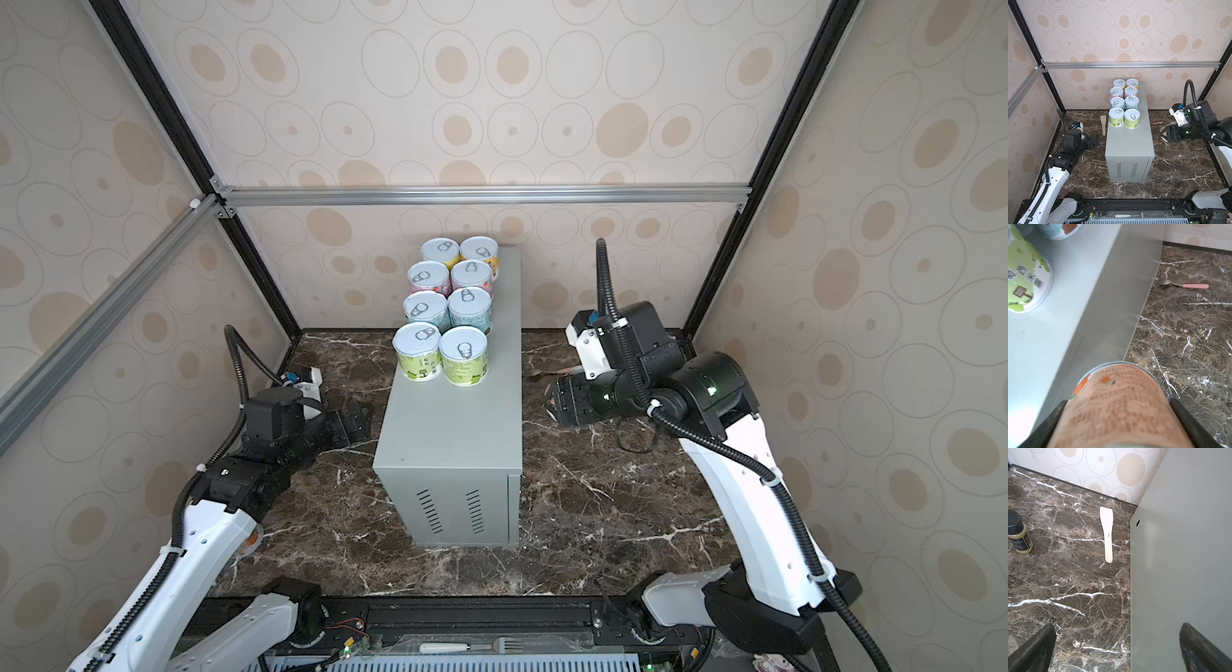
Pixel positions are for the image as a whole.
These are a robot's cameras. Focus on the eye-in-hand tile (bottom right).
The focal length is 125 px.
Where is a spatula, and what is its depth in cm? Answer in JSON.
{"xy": [1107, 535], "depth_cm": 42.3}
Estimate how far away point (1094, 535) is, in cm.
40.8
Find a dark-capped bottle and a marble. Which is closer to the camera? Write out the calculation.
Dark-capped bottle: pixel (1013, 531), depth ≈ 24.3 cm
Marble: pixel (1036, 583), depth ≈ 30.0 cm
Depths: 24.3 < 30.0
Answer: dark-capped bottle
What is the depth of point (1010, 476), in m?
0.403
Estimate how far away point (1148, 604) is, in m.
0.265
